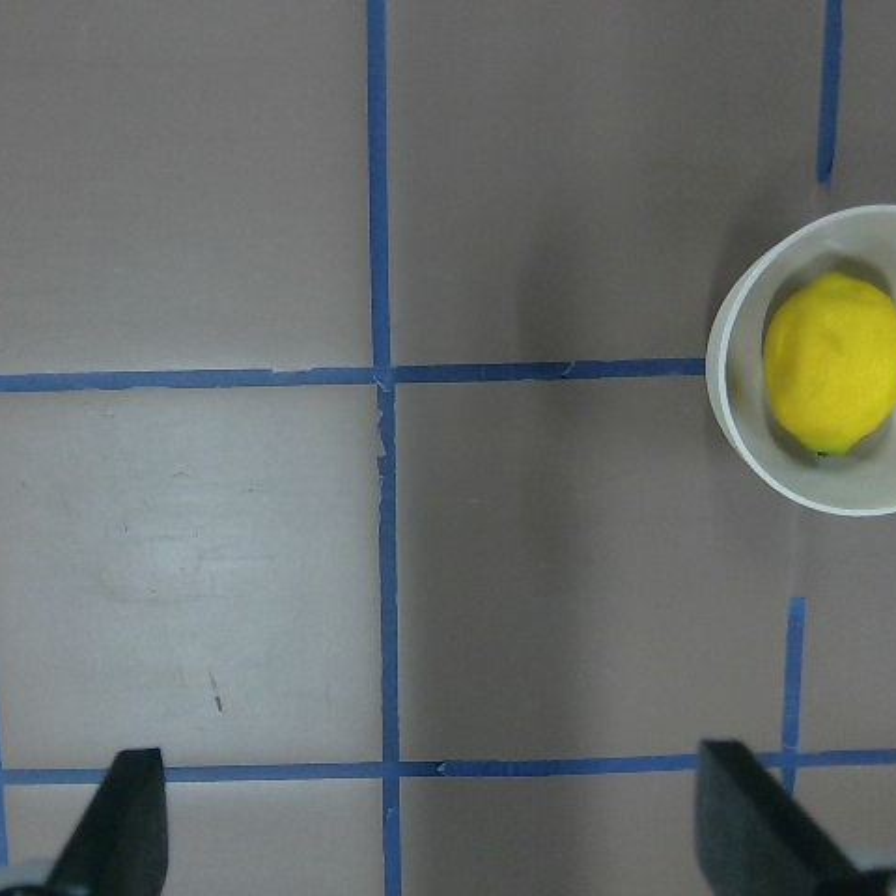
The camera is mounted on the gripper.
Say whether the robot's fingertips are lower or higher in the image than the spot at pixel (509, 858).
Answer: Higher
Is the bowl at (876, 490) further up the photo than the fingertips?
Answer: Yes
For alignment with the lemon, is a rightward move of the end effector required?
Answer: Yes
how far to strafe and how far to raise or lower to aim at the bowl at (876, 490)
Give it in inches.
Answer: Right by 10.0 inches, then up by 0.2 inches
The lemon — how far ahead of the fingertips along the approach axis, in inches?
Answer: 11.2 inches
